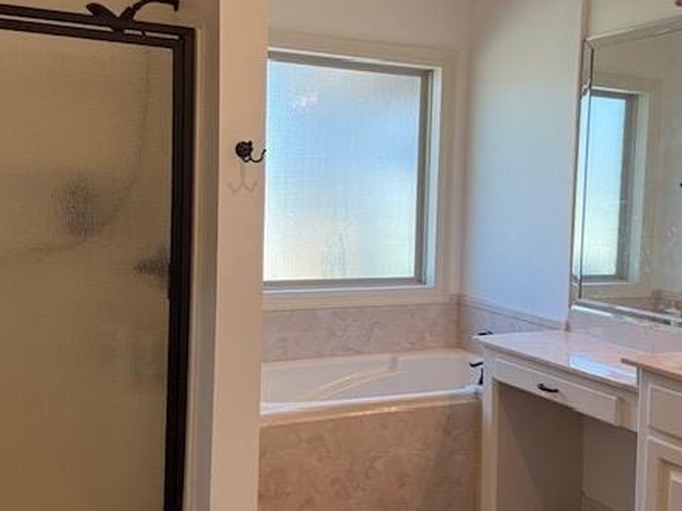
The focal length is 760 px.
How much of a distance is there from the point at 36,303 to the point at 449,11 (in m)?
2.53

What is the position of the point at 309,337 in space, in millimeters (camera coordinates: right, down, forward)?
(-152, 392, 3684)

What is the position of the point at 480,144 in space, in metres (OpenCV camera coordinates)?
(0.71, -0.57, 3.87)

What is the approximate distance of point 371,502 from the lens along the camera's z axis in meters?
2.96

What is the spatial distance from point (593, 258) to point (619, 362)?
566 millimetres

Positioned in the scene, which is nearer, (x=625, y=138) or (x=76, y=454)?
(x=76, y=454)

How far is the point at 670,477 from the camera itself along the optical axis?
7.12 ft

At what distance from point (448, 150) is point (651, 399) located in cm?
202

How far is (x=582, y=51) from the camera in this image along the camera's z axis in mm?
3237

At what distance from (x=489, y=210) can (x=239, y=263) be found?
176 cm

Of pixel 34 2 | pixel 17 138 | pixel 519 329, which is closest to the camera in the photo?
pixel 17 138

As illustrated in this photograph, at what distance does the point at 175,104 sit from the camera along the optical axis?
2.51 metres

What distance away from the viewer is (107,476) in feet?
8.36

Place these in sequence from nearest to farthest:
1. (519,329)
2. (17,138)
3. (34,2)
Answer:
(17,138) → (34,2) → (519,329)

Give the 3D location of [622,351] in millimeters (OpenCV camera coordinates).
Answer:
(1105, 374, 3002)

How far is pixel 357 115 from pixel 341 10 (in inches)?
20.5

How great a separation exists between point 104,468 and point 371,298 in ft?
5.42

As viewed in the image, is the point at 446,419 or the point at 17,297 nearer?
the point at 17,297

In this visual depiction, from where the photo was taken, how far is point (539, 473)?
3.15m

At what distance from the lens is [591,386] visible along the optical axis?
8.68ft

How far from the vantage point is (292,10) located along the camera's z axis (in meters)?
3.49

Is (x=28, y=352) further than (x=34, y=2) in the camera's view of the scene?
No

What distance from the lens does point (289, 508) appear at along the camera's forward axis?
2.82 metres
